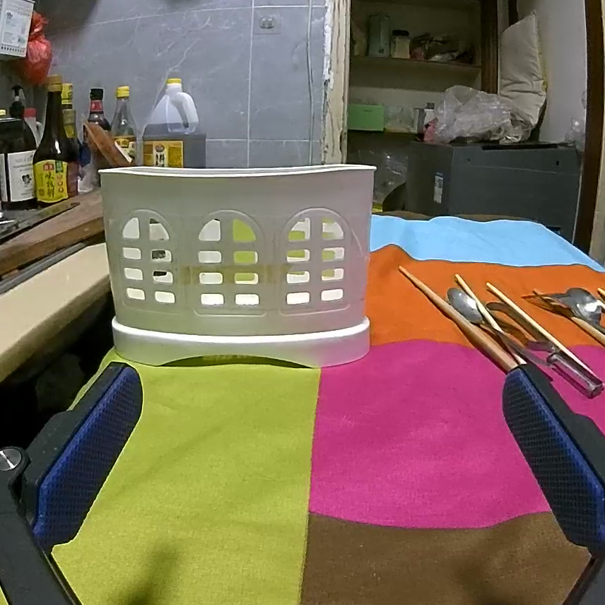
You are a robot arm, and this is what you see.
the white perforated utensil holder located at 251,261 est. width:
11.6 centimeters
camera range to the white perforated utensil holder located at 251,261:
26.0 centimeters
